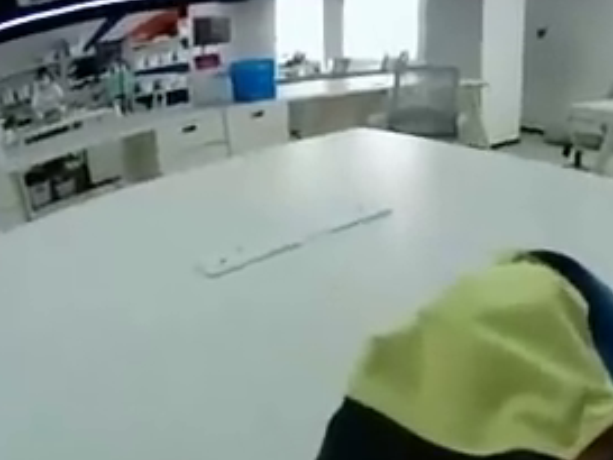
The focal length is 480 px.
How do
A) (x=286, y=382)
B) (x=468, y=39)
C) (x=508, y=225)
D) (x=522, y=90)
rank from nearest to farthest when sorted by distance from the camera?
1. (x=286, y=382)
2. (x=508, y=225)
3. (x=468, y=39)
4. (x=522, y=90)

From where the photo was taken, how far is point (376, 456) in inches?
10.66

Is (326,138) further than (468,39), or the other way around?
(468,39)

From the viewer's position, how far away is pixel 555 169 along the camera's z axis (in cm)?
87.3

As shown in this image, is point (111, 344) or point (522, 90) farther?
point (522, 90)

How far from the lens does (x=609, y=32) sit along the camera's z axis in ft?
12.916

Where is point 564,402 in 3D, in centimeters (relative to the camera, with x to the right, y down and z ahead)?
(16.3, 11.2, 25.8)

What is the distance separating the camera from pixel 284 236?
649 millimetres

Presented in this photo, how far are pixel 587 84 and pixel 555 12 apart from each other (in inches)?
36.19

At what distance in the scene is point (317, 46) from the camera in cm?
674.5

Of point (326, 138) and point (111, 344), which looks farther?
point (326, 138)

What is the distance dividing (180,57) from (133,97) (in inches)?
37.21

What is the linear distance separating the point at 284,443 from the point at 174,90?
618.4 centimetres

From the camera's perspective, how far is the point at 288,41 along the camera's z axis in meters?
7.249

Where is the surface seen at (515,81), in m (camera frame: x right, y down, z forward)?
(2.056, -1.594, 4.403)

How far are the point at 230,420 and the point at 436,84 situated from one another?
303.3 cm

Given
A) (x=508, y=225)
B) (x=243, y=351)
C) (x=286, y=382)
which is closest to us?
(x=286, y=382)

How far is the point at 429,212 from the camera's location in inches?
27.04

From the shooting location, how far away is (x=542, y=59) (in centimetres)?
463.6

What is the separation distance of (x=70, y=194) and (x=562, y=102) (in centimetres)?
530.3

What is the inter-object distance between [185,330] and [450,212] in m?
0.422

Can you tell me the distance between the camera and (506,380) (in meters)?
0.276

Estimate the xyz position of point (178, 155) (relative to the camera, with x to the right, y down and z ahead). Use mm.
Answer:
(-695, -394, 2446)
